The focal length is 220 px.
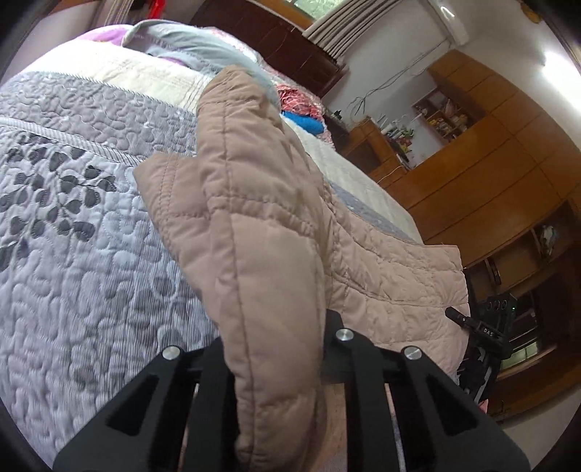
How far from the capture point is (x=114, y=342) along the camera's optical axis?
0.121 meters

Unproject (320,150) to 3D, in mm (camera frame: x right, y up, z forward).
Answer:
(79, 239, 571)

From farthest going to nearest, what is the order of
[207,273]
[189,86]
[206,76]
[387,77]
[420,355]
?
[387,77], [206,76], [189,86], [207,273], [420,355]

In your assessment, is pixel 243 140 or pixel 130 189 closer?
pixel 243 140

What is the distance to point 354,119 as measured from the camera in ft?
8.379

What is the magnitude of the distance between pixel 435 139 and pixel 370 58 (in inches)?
51.02

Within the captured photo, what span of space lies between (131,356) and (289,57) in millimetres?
2604

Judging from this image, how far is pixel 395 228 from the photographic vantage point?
2.168 ft

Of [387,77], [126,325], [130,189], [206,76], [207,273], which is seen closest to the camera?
[207,273]

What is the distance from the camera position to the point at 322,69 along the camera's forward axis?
6.316 feet

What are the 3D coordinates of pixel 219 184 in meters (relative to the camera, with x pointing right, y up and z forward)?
(-0.026, 0.020, 0.076)

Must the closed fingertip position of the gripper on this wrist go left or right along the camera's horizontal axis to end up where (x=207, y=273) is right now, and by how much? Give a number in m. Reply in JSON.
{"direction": "left", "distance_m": 0.035}

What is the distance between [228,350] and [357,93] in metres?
2.982

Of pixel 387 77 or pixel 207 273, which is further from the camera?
pixel 387 77

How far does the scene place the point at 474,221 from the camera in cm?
131.6

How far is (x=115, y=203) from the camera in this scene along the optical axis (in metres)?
0.171

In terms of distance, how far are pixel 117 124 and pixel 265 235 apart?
0.301m

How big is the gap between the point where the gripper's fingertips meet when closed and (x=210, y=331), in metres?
0.110

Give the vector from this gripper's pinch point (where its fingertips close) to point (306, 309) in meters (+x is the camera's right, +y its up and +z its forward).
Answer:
(0.005, 0.010, -0.056)

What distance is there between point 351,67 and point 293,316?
9.361 ft

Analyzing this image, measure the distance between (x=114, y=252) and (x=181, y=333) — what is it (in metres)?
0.096

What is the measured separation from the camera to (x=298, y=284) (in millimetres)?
76

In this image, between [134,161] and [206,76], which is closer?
[134,161]

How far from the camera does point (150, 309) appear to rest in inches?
6.24

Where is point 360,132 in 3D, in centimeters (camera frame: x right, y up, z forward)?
(88.5, 137.3, 255.1)

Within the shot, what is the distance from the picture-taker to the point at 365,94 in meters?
2.268

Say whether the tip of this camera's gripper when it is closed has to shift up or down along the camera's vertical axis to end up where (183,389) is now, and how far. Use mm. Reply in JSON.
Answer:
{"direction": "down", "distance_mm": 18}
